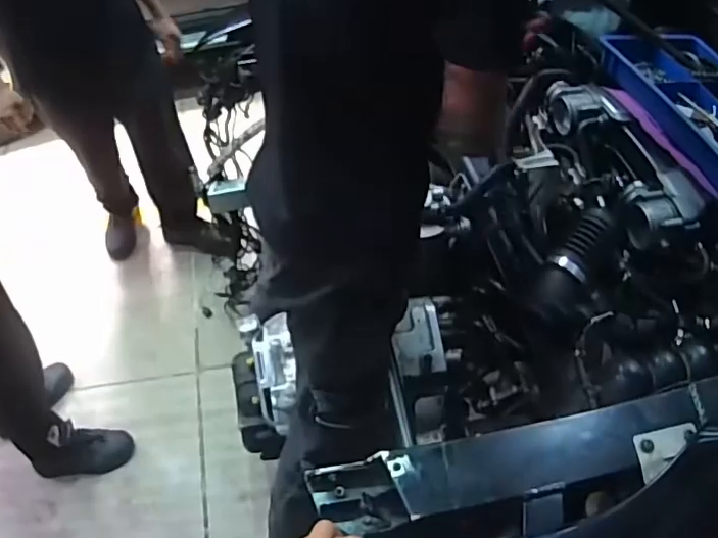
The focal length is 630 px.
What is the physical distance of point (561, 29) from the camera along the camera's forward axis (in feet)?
4.388

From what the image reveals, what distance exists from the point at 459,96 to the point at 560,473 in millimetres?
413

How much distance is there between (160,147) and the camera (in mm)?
1676

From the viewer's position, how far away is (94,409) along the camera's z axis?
155.4 centimetres

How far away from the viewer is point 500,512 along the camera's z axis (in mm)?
635

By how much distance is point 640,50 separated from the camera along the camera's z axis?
1.206 m

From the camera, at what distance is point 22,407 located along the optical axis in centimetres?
126.4

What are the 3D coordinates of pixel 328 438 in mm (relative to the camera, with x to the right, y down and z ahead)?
(-43, 268, 976)

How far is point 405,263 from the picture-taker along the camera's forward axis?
2.787ft

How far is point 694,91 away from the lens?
3.594ft

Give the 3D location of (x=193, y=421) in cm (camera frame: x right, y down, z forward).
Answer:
(-43.3, 40.8, 159.6)

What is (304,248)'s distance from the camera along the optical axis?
0.772m

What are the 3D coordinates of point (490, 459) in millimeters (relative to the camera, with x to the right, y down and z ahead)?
(151, 199, 653)
